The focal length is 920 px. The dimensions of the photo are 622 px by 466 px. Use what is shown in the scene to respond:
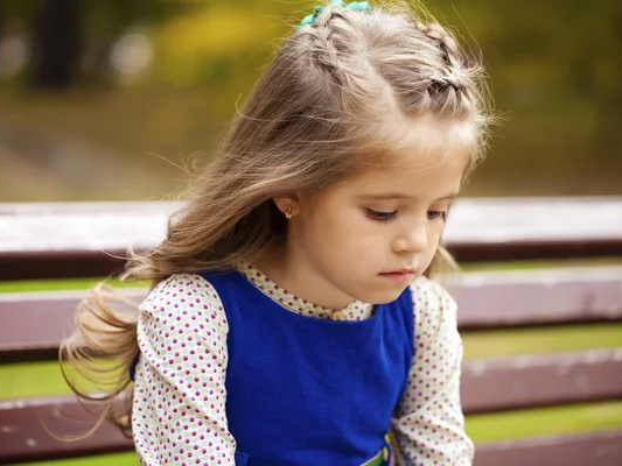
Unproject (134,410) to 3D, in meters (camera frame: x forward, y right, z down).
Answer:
(1.75, -0.33, 0.34)

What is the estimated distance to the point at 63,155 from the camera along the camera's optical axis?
1228 centimetres

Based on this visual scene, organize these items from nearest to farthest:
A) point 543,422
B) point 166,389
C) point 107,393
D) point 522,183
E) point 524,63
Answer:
point 166,389, point 107,393, point 543,422, point 524,63, point 522,183

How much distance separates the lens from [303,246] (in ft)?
6.03

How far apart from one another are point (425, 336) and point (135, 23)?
1188 centimetres

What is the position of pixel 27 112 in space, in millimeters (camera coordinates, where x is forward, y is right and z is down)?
(13167, -4053, -1726)

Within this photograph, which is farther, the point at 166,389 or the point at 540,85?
the point at 540,85

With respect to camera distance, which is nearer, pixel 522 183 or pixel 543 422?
pixel 543 422

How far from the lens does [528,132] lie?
14.9 metres

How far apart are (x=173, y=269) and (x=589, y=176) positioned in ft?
42.1

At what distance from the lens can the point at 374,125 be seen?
164 cm

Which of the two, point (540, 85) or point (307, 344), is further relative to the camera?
point (540, 85)

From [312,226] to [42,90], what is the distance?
12650 mm

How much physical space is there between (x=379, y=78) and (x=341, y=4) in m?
0.25

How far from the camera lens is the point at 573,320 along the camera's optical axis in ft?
8.90

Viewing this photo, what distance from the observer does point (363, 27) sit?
5.66ft

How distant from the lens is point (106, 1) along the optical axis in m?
13.7

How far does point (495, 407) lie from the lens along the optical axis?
2572 mm

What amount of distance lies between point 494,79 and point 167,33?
4423mm

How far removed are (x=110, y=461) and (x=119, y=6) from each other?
35.9ft

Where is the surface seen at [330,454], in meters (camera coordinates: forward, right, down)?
(1.86, 0.04, 0.45)

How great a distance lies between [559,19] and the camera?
10528mm

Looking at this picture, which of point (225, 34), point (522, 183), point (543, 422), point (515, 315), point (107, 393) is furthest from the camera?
point (522, 183)
